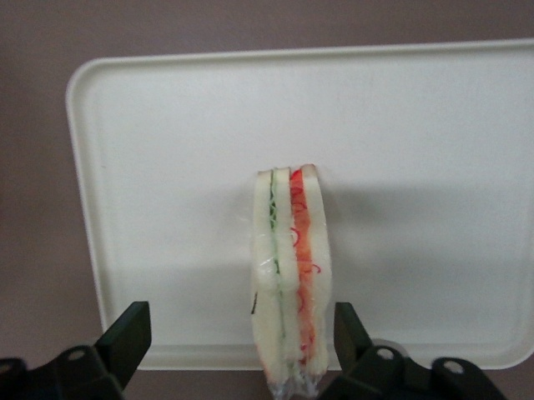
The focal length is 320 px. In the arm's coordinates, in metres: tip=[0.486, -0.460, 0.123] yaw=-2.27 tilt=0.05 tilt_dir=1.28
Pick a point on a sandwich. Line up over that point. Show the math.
Sandwich: at (288, 276)
Going straight down, the gripper lands at: (253, 272)
Gap right in the picture ≈ 0.022 m
Gap up in the picture ≈ -0.001 m
Picture right, in the arm's axes = (cos(yaw), sin(yaw)) = (cos(-2.27), sin(-2.27)) = (-0.644, -0.765)
Picture up, in the arm's axes = (-sin(yaw), cos(yaw)) = (0.765, -0.644)
Move = gap right * picture right + gap up * picture up = 0.022 * (-0.644, -0.765) + (-0.001) * (0.765, -0.644) = (-0.015, -0.016) m
Goal = tip + move = (0.486, -0.460) + (-0.015, -0.016) = (0.471, -0.476) m
Length of the move = sqrt((-0.015)^2 + (-0.016)^2) = 0.022 m
Lined up already (within 0.02 m)? 0.022 >= 0.02, so no
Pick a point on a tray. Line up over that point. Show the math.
Tray: at (167, 167)
Going straight down, the gripper lands at: (253, 272)
Gap right in the picture ≈ -0.075 m
Gap up in the picture ≈ 0.063 m
Picture right, in the arm's axes = (cos(yaw), sin(yaw)) = (cos(-2.27), sin(-2.27)) = (-0.644, -0.765)
Picture up, in the arm's axes = (-sin(yaw), cos(yaw)) = (0.765, -0.644)
Move = gap right * picture right + gap up * picture up = -0.075 * (-0.644, -0.765) + 0.063 * (0.765, -0.644) = (0.096, 0.017) m
Goal = tip + move = (0.486, -0.460) + (0.096, 0.017) = (0.582, -0.443) m
Length of the move = sqrt(0.096^2 + 0.017^2) = 0.097 m
Lined up already (within 0.02 m)? 0.097 >= 0.02, so no
